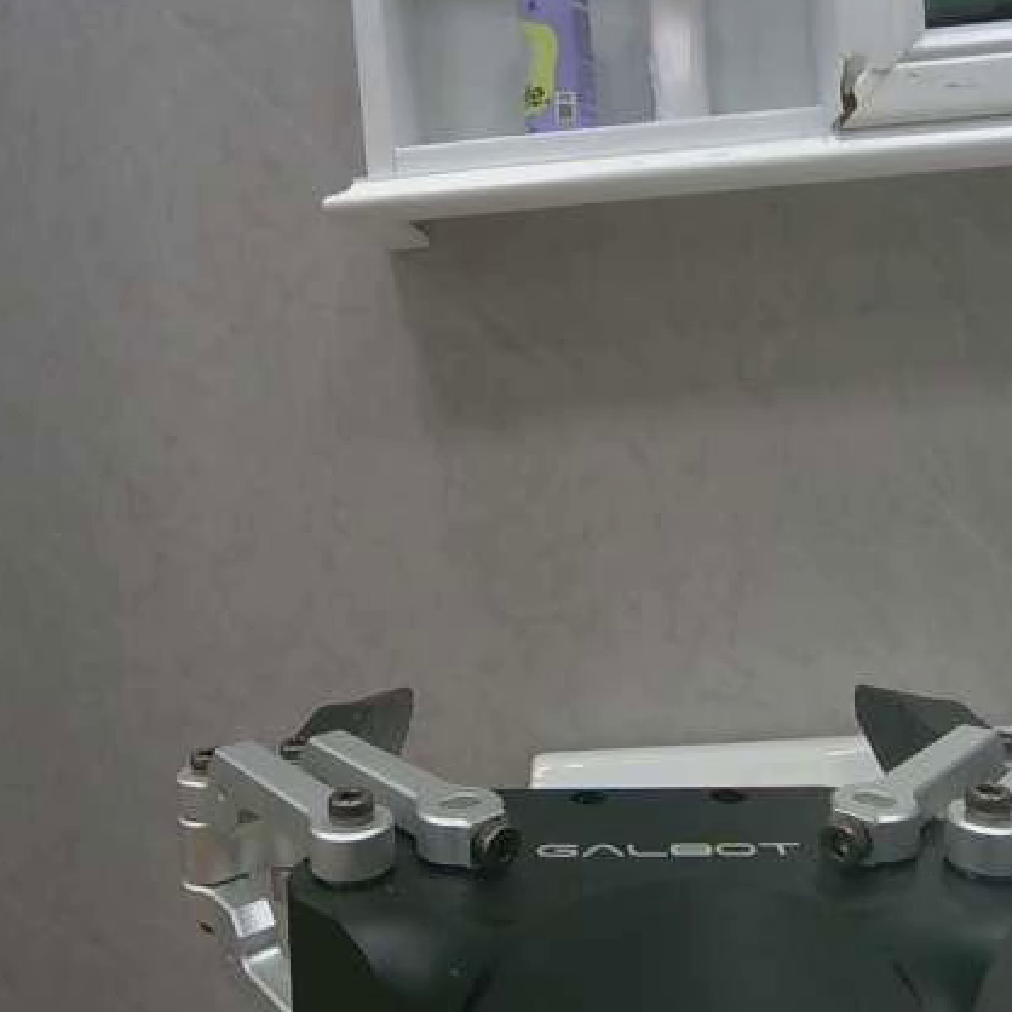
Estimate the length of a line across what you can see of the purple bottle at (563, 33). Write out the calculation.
True size ≈ 3.8 cm
Endpoints: (526, 35), (589, 33)
Size in the image = sqrt((589 - 526)^2 + (35 - 33)^2) = 63 px
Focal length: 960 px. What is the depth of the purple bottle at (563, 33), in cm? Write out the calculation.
Distance from the camera = focal length * true size / size in the image = 960 * 3.8 / 63 = 57.9 cm
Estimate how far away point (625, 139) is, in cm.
54.9
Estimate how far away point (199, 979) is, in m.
0.731
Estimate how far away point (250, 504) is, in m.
0.694
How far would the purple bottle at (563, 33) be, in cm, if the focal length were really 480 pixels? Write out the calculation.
Distance from the camera = focal length * true size / size in the image = 480 * 3.8 / 63 = 29.0 cm
